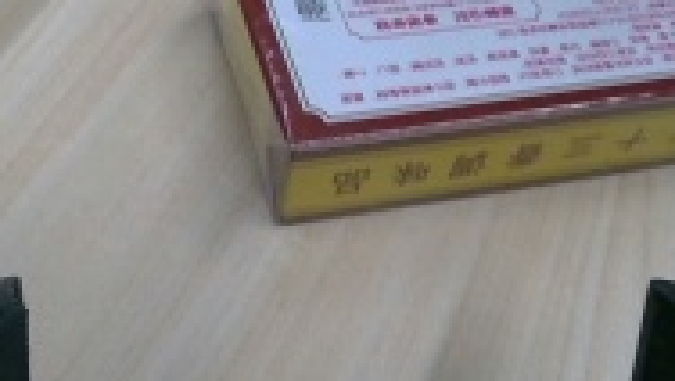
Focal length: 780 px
Compute the depth of the box at (547, 26) in camera coordinates.
0.155 metres

Compute the depth of the spot at pixel (472, 52) in camera coordinates.
0.148 metres

Compute the depth of the spot at pixel (515, 98) in camera coordinates.
0.143 metres

Compute the depth of the spot at pixel (389, 30) in camera coordinates.
0.148 metres

Compute the depth of the spot at pixel (278, 116) in camera coordinates.
0.133 metres

Compute the depth of the spot at pixel (245, 210) in camera coordinates.
0.149 metres

